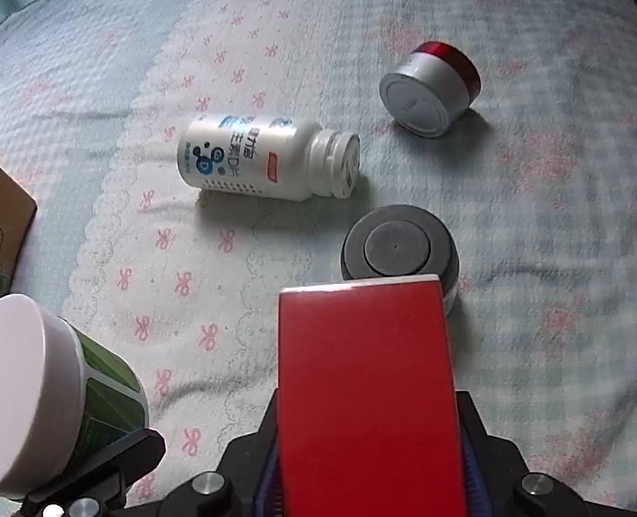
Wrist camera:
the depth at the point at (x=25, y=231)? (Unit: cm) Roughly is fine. 31
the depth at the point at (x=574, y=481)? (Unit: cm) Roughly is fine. 15
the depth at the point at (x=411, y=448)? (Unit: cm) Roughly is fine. 8
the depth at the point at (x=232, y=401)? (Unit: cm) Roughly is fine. 21
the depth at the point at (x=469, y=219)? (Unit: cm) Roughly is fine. 23
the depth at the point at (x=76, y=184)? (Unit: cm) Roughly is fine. 32
